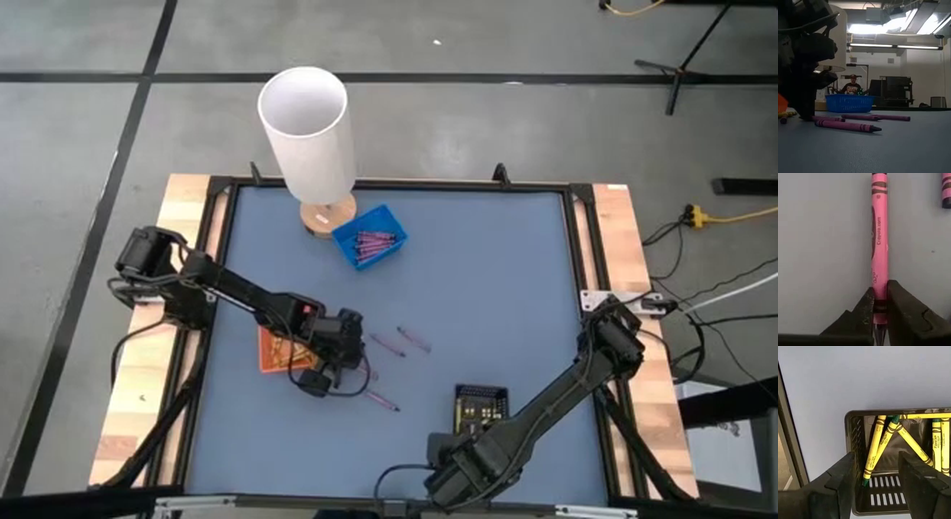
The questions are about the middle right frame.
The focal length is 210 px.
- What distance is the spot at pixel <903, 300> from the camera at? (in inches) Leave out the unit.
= 3.3
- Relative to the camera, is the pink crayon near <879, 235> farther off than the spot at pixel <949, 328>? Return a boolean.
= True
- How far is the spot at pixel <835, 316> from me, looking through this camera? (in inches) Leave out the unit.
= 4.3
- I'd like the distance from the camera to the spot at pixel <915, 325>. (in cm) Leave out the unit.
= 6.4
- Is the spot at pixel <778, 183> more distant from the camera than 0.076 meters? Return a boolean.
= True
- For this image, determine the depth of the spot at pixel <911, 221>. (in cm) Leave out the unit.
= 11.4
